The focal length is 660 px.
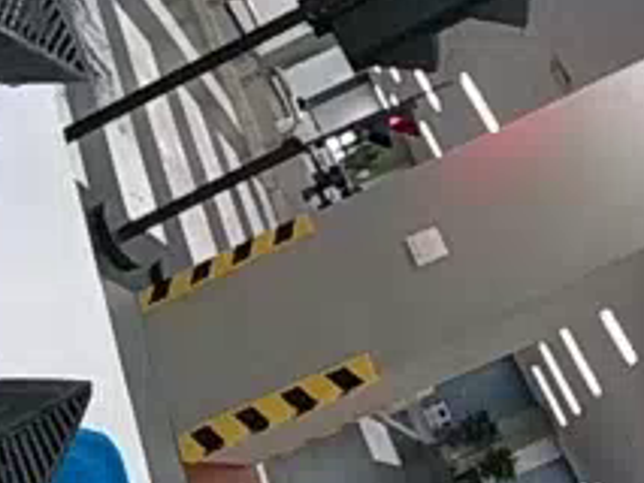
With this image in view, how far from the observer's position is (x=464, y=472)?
440.65 inches

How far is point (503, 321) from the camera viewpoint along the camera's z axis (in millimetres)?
2371

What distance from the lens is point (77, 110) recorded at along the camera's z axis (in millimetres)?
3135

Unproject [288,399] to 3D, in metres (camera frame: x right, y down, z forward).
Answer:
(-0.123, 0.581, 2.418)

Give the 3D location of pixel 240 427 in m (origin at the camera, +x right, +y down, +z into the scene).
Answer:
(-0.304, 0.689, 2.444)

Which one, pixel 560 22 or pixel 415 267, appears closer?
pixel 415 267

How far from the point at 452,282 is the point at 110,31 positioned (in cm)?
308.3

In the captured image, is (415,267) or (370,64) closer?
(370,64)

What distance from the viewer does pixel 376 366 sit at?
2362 mm

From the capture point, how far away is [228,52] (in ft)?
6.794

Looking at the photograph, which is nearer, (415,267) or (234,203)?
(415,267)

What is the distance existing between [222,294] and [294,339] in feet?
1.194

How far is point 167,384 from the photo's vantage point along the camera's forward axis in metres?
2.534

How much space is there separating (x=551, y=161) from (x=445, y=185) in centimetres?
39.9

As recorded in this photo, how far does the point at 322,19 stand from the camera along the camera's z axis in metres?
2.095

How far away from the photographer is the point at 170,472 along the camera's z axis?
231.6 cm

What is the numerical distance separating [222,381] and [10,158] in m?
1.980

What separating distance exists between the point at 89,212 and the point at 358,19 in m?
1.343

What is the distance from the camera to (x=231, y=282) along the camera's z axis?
8.620 feet

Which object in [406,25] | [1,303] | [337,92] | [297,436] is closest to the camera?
[1,303]

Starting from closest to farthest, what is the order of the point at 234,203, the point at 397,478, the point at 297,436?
the point at 297,436 → the point at 234,203 → the point at 397,478

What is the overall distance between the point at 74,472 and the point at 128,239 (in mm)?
2474

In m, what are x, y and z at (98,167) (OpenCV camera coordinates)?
(-1.019, -0.338, 2.965)
